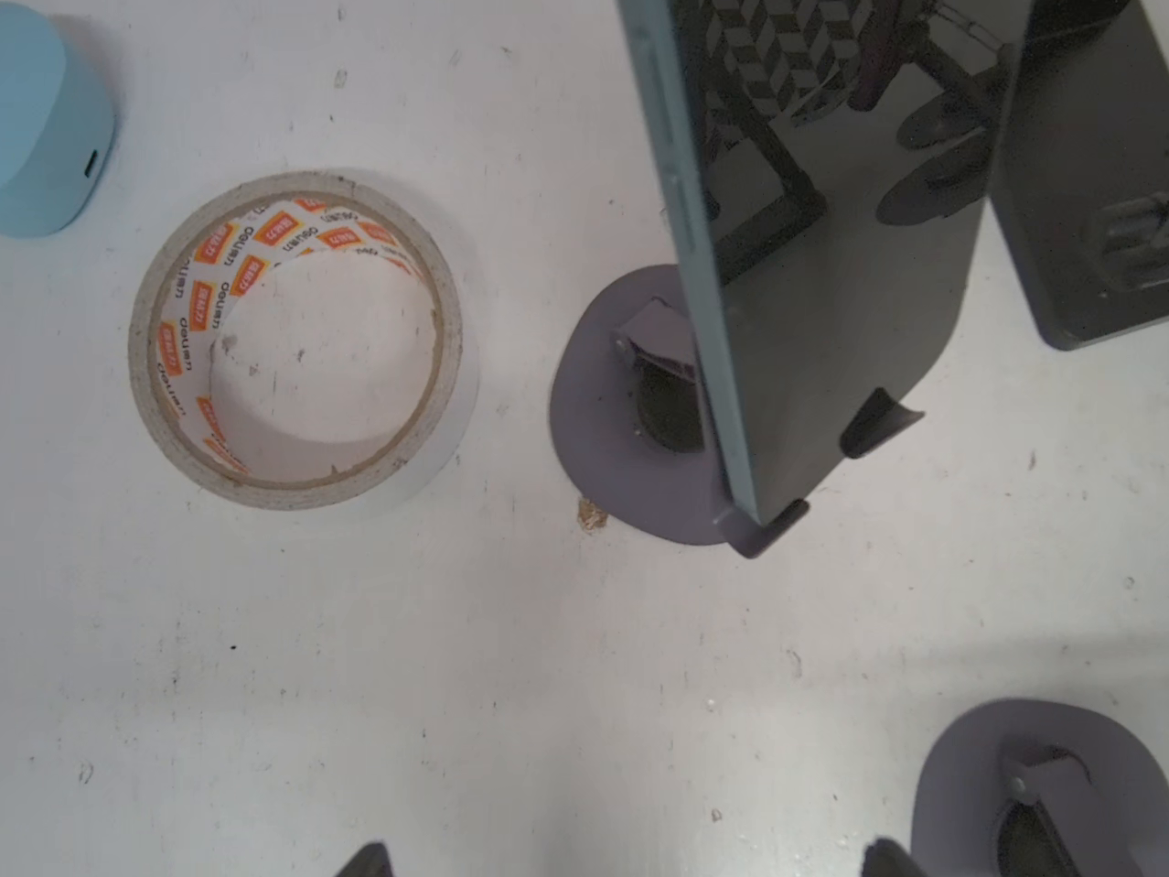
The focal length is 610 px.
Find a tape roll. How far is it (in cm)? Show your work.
Location: (288, 217)
Edges: (129, 344), (469, 344)
Size in pixels = 469 - 129 = 340 px
Actual size: about 9.6 cm
Depth = focal length * actual size / size in pixels = 610 * 9.6 / 340 = 17.2 cm
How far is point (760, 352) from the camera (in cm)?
10.3
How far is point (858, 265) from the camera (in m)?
0.11
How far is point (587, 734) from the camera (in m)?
0.19
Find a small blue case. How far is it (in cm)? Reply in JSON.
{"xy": [2, 134], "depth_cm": 17.9}
